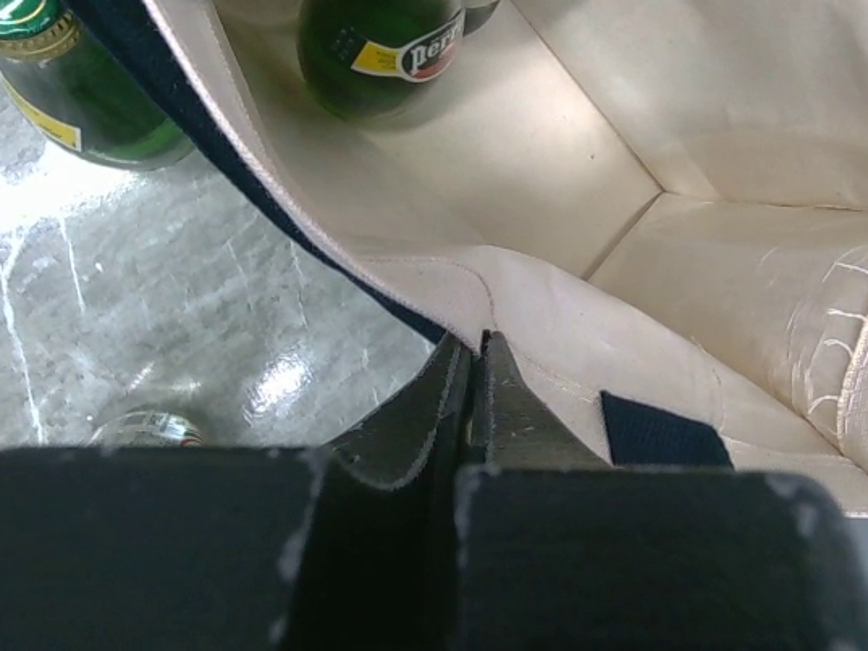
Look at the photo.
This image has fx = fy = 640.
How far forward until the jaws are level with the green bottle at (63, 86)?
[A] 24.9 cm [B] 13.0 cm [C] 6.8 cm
C
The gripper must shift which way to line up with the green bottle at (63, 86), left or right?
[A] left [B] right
A
